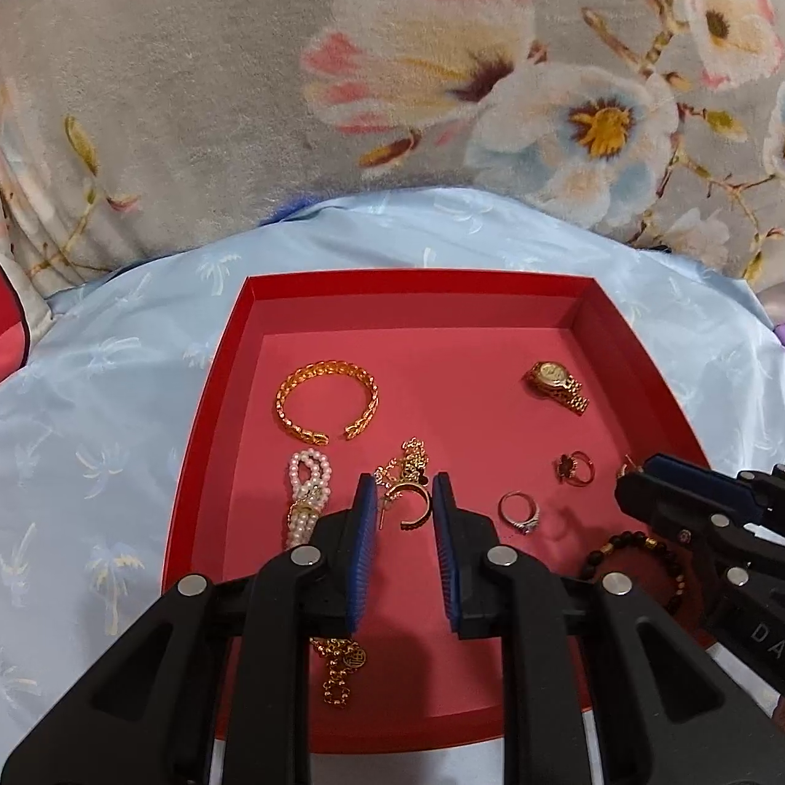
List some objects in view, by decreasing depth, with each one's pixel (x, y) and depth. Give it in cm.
1. red tray: [448, 353]; 24.8 cm
2. gold bangle: [302, 374]; 22.6 cm
3. gold wristwatch: [552, 380]; 22.0 cm
4. pearl bracelet: [310, 498]; 16.6 cm
5. gold chain bracelet: [342, 658]; 12.5 cm

